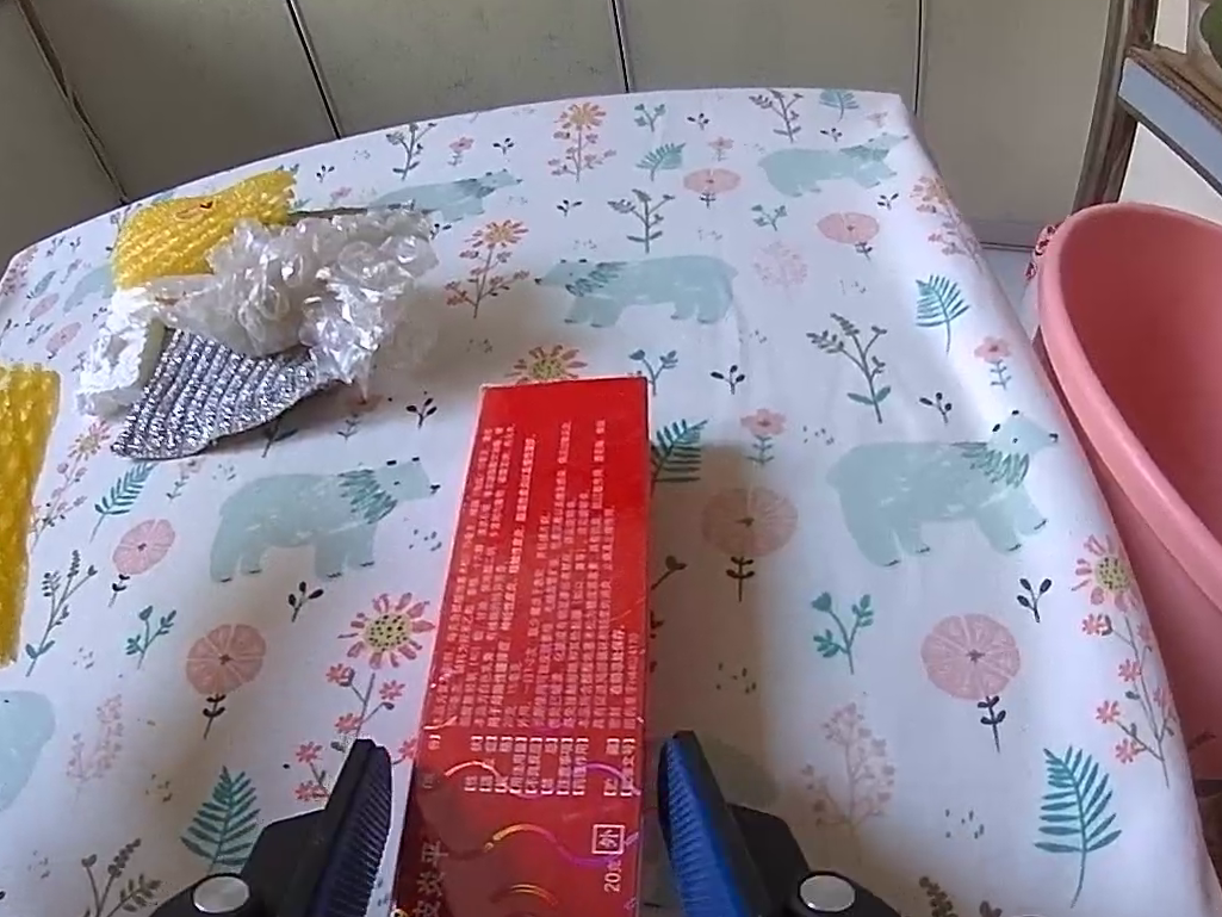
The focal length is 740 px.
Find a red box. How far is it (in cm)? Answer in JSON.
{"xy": [516, 880], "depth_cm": 10.6}
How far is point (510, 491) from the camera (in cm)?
15.2
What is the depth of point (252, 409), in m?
0.214
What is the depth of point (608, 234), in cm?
24.6
